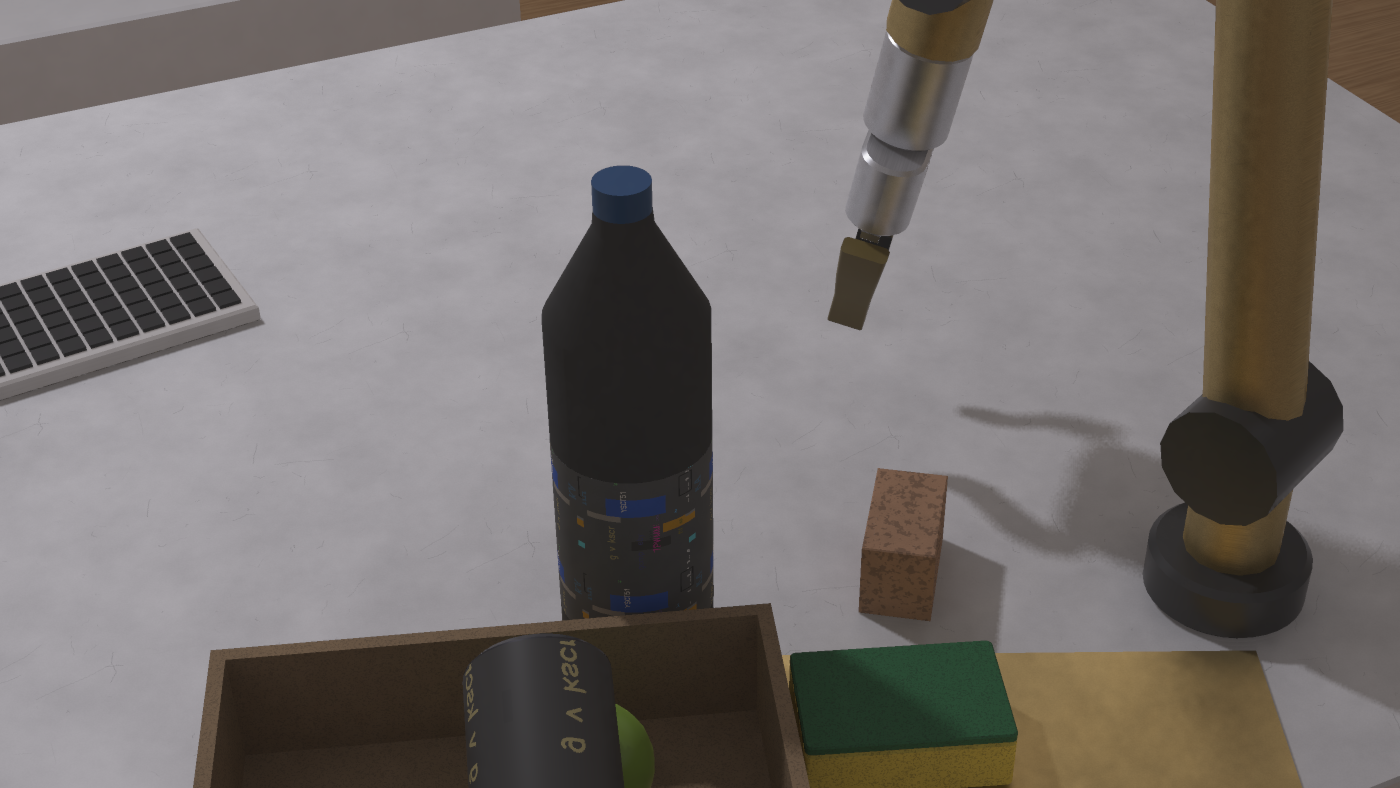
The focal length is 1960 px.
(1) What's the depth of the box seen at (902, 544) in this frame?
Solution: roughly 1142 mm
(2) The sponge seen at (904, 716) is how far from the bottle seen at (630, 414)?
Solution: roughly 222 mm
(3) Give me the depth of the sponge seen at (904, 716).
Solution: roughly 1042 mm
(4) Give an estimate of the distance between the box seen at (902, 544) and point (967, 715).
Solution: roughly 132 mm
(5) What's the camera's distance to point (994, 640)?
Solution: roughly 1149 mm
